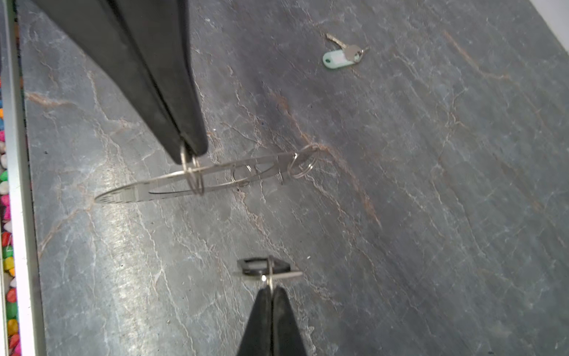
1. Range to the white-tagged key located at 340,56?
30.2 centimetres
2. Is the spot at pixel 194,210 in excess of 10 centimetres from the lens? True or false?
true
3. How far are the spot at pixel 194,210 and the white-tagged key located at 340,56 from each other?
23.9 centimetres
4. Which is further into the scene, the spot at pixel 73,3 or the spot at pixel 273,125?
the spot at pixel 273,125
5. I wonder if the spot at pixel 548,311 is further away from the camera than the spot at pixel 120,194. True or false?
true
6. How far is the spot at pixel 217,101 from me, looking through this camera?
25.7 centimetres
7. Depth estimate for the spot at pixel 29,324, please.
18.7 centimetres
